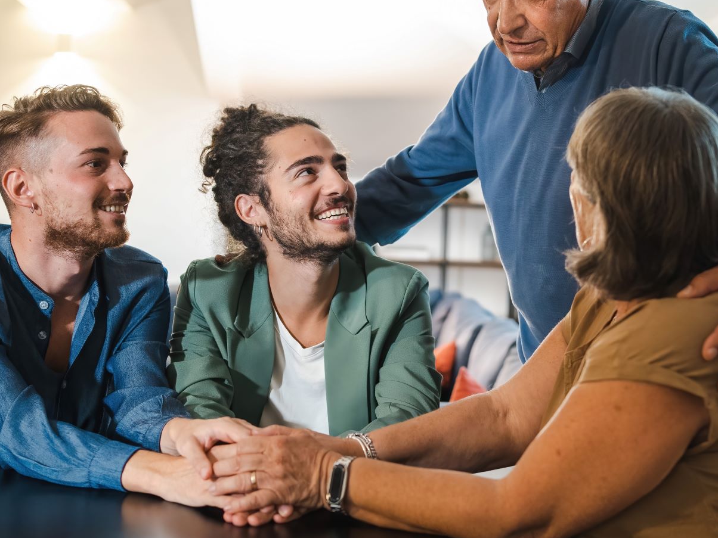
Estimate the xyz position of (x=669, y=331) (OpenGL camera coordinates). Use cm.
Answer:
(35, -7, -92)

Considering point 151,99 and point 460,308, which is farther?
point 151,99

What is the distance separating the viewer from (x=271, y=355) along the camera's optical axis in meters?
1.64

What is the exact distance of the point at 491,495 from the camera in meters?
0.95

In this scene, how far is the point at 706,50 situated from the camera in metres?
1.50

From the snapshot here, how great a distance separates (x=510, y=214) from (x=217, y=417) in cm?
81

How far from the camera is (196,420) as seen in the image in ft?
4.22

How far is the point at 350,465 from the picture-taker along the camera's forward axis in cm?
104

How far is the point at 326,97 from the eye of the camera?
6.48 metres

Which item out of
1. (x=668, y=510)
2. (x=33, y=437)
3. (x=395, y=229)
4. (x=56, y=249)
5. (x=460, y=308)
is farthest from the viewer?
(x=460, y=308)

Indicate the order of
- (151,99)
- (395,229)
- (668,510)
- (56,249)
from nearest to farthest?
(668,510) → (56,249) → (395,229) → (151,99)

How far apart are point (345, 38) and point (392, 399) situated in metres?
4.59

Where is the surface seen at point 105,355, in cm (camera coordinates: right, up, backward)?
(-51, -18, -160)

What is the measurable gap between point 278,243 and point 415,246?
199 inches

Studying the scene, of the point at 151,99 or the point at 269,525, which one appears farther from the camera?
the point at 151,99

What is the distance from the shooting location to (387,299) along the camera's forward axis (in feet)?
5.50

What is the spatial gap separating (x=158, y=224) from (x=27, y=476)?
219 inches

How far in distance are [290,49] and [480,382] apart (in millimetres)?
3263

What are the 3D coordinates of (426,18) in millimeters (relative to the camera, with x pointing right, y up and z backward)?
(464, 1726, -5518)

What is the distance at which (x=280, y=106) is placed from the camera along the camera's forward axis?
1.91 m

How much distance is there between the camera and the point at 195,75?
6.51 meters

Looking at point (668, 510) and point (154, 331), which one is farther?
point (154, 331)

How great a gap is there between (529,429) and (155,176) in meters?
5.71
